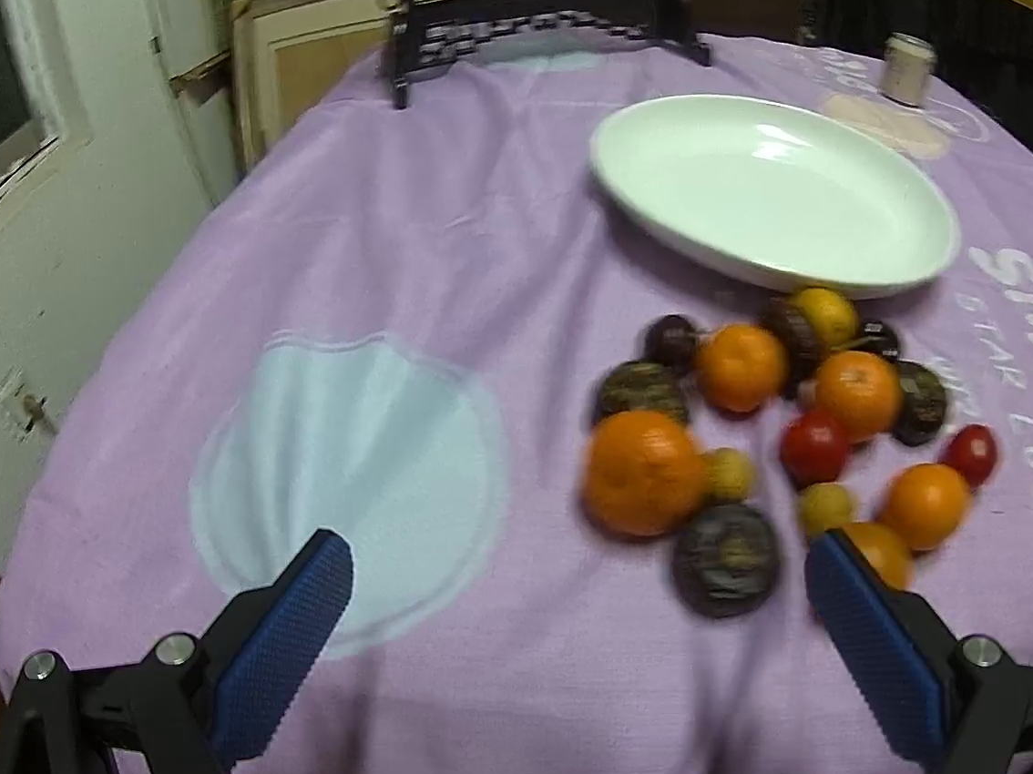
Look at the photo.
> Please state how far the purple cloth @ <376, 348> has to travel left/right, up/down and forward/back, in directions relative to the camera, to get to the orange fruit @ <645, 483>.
12.1 centimeters to the right, 4.9 centimeters down and 8.3 centimeters back
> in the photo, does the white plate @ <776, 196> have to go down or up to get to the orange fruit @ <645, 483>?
down
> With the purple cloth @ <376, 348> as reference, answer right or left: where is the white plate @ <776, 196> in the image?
right
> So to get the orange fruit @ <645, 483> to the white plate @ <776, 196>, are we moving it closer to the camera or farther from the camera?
farther
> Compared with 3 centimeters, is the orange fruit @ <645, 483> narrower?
no
